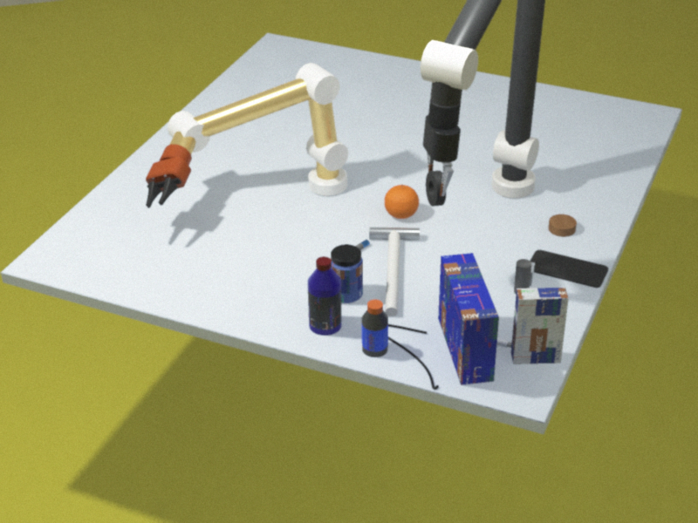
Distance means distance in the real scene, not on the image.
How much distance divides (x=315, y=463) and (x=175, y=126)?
0.96 meters

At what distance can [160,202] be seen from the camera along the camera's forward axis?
2564 mm

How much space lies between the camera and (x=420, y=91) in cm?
322.5

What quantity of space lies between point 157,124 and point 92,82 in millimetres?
452

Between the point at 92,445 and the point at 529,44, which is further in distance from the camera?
the point at 92,445

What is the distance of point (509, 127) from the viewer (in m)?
2.72

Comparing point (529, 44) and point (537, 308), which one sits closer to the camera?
point (537, 308)

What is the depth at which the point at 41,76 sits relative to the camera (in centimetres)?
485.6

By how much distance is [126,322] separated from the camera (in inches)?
140.94

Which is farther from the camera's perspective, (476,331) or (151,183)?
(151,183)

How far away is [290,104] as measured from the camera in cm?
267.2

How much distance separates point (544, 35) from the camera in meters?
5.11

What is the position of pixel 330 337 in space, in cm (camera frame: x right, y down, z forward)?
(-3.7, 15.0, 239.8)

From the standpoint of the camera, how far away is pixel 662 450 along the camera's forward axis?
3.13 metres

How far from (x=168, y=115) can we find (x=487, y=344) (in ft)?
8.62

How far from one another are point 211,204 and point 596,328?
1314 mm

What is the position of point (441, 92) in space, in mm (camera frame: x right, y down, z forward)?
(170, -312, 2253)
